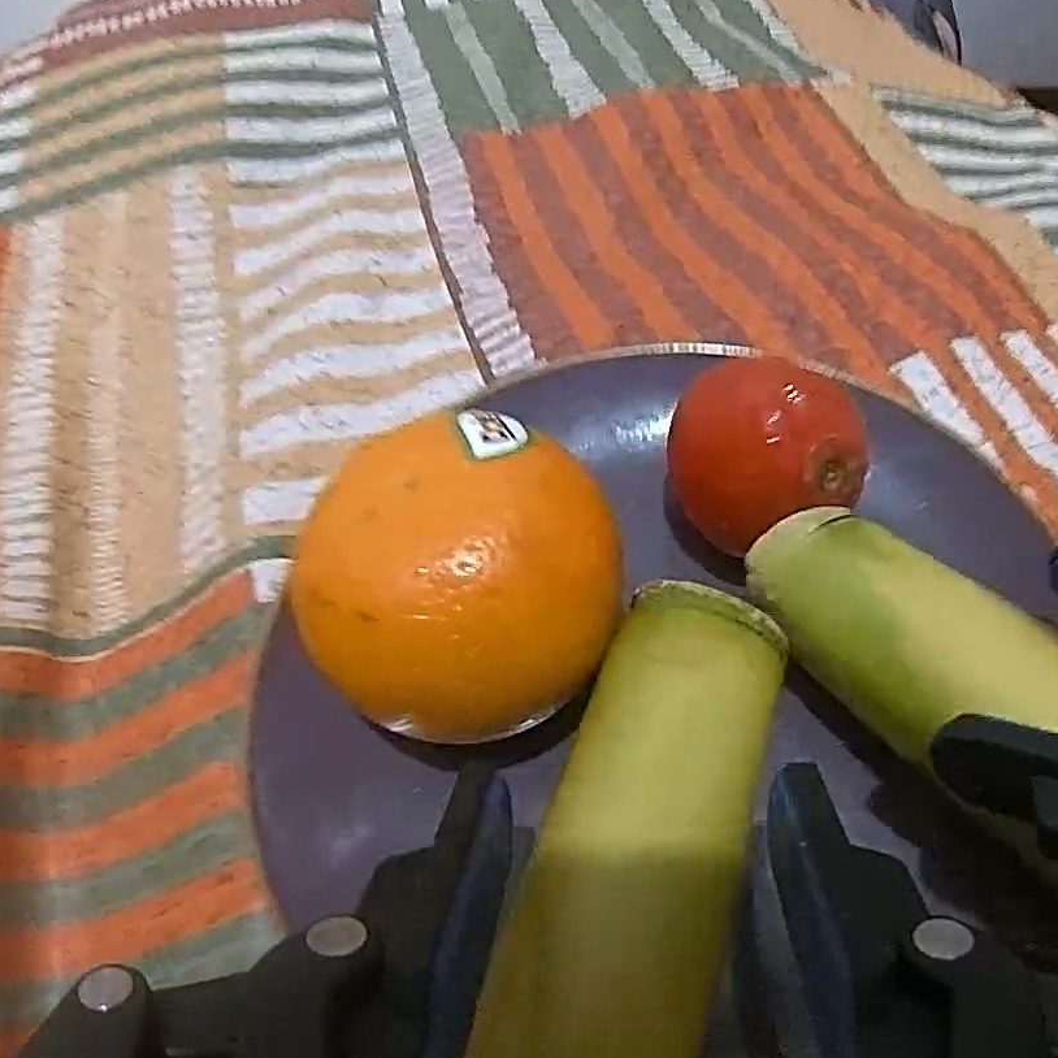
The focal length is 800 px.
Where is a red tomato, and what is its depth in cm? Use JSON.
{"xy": [768, 439], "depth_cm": 16.4}
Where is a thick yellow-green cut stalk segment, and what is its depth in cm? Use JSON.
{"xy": [610, 950], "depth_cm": 11.1}
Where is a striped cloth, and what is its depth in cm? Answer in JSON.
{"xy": [342, 170], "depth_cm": 27.4}
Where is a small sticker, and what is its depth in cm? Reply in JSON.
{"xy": [494, 434], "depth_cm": 14.6}
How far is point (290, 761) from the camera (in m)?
0.154
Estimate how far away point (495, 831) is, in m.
0.106
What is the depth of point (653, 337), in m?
0.234
